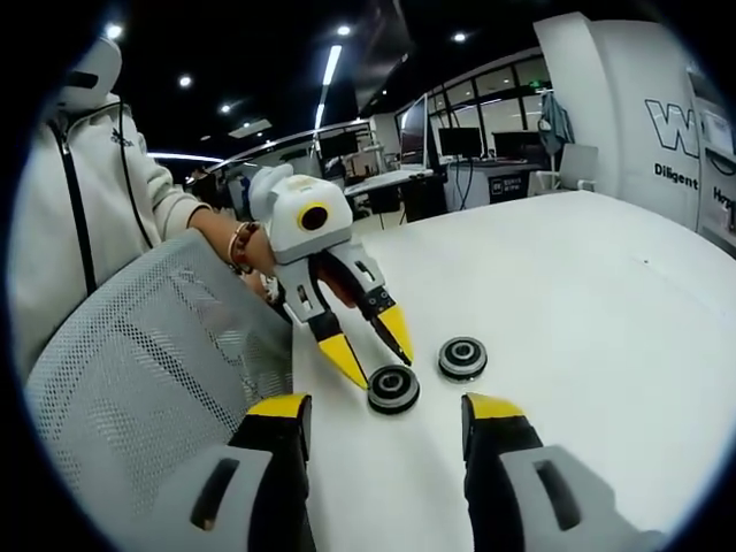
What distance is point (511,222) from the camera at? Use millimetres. 498 millimetres
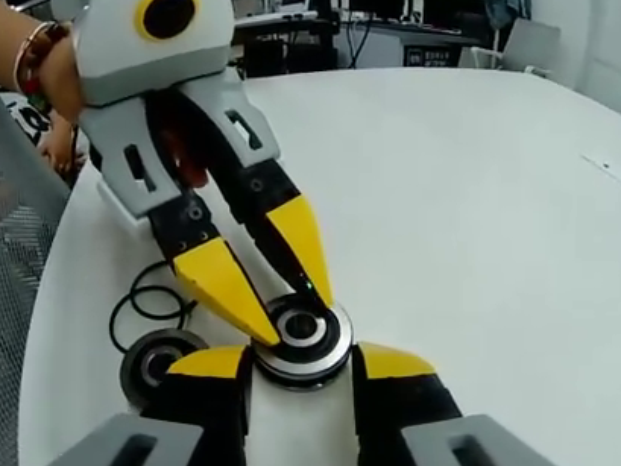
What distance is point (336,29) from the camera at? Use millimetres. 682 millimetres
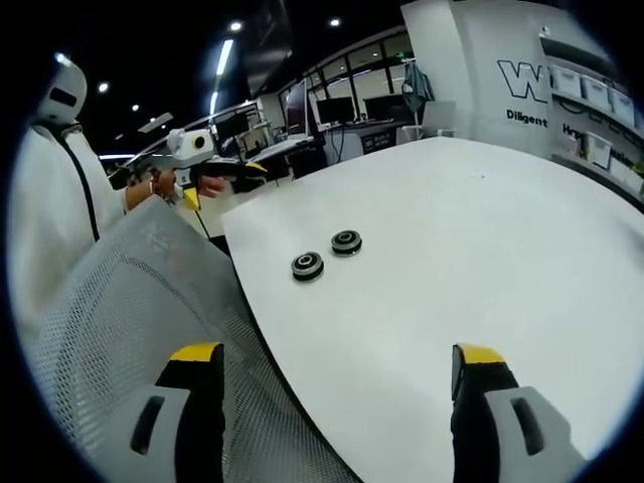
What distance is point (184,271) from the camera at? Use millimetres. 236 millimetres
